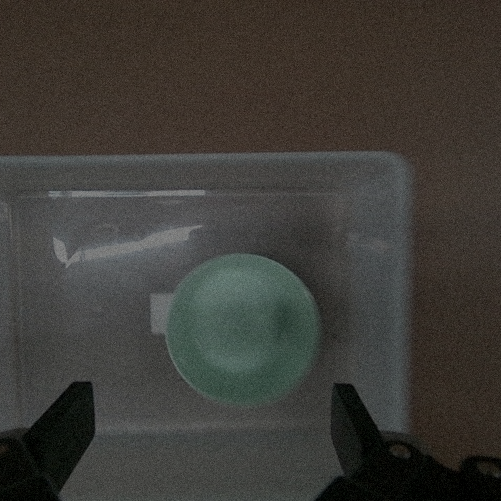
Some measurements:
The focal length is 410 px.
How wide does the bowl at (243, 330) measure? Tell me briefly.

Something like 13.4 cm.

